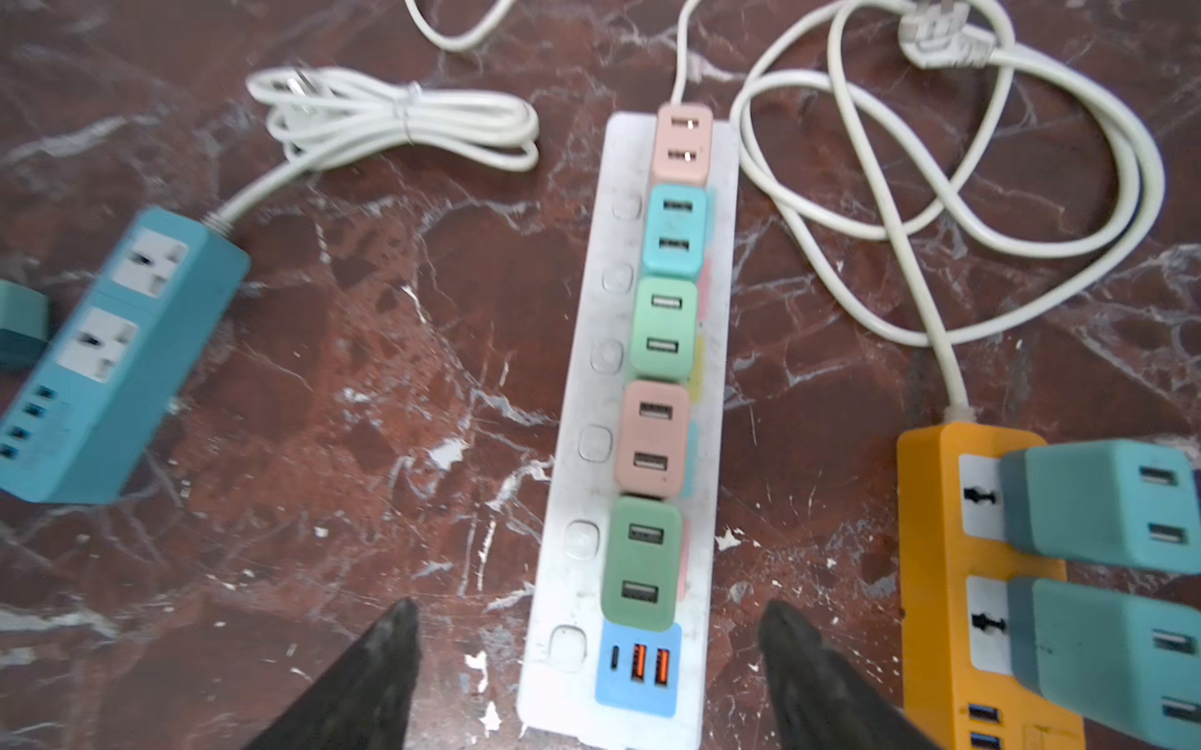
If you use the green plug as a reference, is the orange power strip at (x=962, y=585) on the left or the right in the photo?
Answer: Right.
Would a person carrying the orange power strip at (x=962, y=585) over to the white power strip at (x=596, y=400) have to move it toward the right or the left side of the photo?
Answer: Left.
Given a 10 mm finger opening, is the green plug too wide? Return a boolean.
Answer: True
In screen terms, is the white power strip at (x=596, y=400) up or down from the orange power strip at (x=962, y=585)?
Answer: Up.
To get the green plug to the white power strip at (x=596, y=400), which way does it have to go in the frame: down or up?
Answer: Up.
